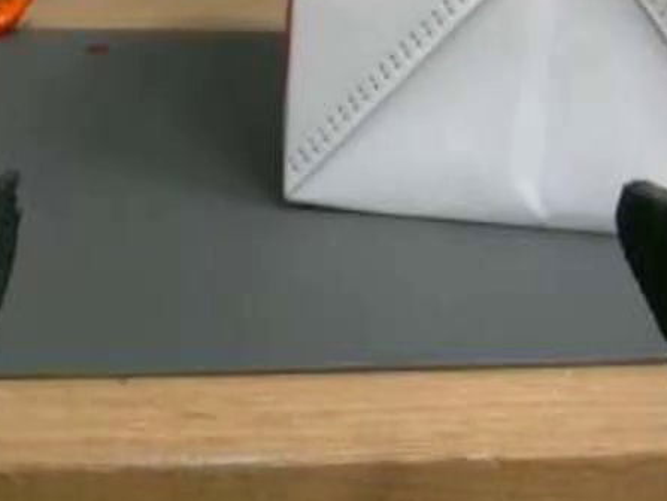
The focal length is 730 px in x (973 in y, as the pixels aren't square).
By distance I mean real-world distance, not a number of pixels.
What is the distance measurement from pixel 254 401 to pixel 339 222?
4.00 inches

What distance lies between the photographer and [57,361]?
0.202m

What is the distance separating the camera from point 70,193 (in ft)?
0.962

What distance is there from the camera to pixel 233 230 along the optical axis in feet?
0.907

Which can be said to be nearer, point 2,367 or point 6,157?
point 2,367

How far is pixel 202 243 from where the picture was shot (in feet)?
0.871

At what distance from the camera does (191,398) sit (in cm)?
19.4

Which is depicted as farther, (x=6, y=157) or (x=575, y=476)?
(x=6, y=157)

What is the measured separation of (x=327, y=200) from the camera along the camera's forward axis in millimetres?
293

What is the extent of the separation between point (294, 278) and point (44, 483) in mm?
103

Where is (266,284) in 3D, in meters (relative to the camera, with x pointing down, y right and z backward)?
(0.008, -0.023, -0.244)

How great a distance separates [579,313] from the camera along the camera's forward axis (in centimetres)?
24.3

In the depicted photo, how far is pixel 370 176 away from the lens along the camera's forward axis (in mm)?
289

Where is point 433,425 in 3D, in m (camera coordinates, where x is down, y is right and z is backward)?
(0.033, 0.025, -0.193)

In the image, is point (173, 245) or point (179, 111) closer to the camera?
point (173, 245)

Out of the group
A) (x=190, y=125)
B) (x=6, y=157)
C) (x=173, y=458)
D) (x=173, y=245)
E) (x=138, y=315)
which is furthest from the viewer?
(x=190, y=125)

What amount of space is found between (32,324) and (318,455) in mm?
96

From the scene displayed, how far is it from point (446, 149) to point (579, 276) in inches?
2.32

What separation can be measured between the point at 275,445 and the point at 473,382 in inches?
2.37

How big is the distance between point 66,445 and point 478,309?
131mm

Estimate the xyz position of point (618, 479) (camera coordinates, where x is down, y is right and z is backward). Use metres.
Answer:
(0.041, 0.069, -0.191)

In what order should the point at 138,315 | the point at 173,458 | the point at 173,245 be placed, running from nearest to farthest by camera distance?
the point at 173,458 → the point at 138,315 → the point at 173,245

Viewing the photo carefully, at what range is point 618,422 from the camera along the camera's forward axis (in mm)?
199
